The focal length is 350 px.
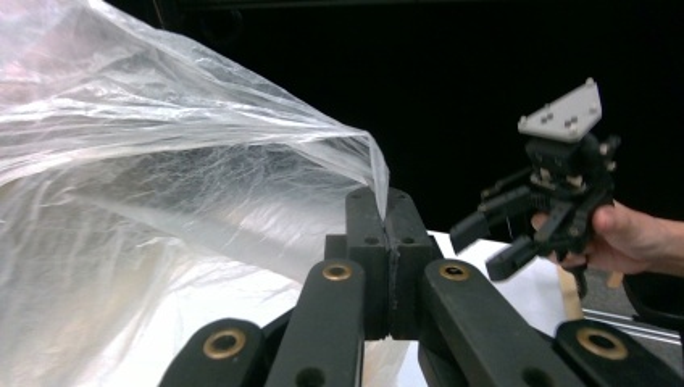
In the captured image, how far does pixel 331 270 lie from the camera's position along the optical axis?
0.236 feet

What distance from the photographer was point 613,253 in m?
0.32

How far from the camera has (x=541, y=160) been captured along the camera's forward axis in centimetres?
29.3

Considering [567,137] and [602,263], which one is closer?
[567,137]

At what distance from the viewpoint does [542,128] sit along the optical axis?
0.29 meters

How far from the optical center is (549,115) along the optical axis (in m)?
0.29

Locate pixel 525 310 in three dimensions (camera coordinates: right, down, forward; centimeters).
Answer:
(21.2, 13.5, 39.8)

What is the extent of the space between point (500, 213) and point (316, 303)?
0.988 ft

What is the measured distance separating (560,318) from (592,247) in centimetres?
11.6

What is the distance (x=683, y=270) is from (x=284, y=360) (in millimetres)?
424

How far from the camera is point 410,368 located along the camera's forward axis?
0.35 meters

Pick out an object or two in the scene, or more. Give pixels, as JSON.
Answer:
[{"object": "film", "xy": [168, 194]}]

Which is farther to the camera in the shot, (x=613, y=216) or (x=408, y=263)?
(x=613, y=216)

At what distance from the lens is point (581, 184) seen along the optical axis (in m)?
0.28

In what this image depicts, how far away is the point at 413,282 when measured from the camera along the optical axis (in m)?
0.08

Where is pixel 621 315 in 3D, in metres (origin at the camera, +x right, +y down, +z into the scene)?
(0.955, 0.416, 1.174)

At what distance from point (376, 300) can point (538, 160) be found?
0.28 metres

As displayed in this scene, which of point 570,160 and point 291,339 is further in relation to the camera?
point 570,160
